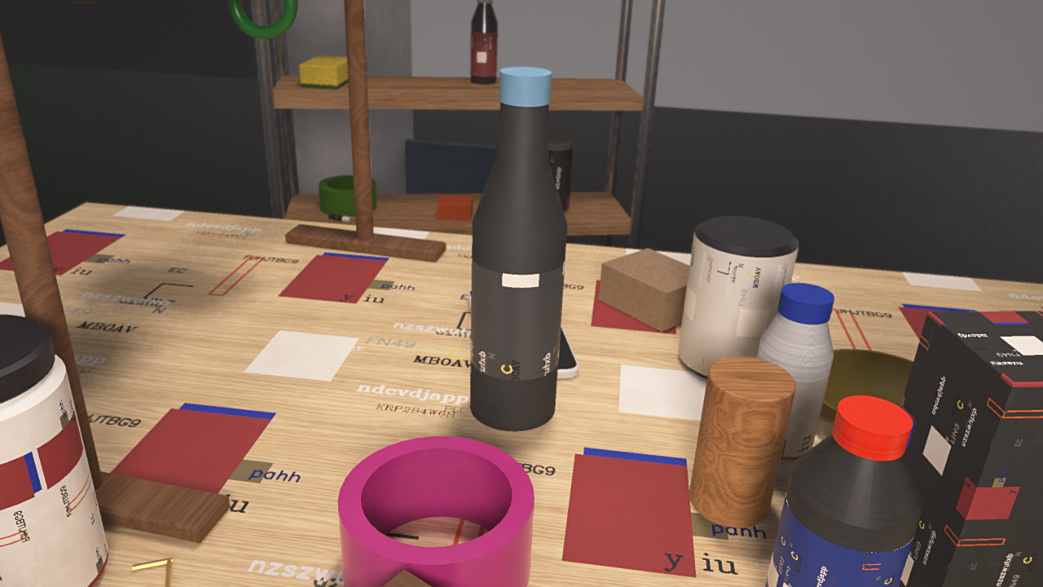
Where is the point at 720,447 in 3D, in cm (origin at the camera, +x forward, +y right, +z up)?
(44.9, 11.0, -8.6)

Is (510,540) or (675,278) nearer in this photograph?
(510,540)

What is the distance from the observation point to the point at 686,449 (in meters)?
0.533

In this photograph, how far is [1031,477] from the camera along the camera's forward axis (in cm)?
36.2

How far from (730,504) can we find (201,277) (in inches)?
20.35

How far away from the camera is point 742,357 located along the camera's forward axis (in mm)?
469

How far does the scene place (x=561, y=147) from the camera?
5.000 ft

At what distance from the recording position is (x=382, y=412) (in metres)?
0.558

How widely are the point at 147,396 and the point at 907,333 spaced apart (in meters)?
0.606

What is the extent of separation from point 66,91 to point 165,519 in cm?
487.0

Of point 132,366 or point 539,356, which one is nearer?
point 539,356

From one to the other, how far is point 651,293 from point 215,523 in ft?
1.253

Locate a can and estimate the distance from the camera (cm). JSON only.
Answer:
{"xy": [733, 288], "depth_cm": 57.3}

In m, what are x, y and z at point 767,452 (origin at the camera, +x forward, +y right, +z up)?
(0.445, 0.135, -0.087)

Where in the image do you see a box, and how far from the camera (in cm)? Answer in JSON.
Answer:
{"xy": [646, 287], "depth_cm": 68.0}

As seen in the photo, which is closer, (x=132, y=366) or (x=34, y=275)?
(x=34, y=275)

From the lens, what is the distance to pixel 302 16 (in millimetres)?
2258

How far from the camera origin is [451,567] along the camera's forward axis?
1.208 ft

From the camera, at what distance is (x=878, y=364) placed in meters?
0.605
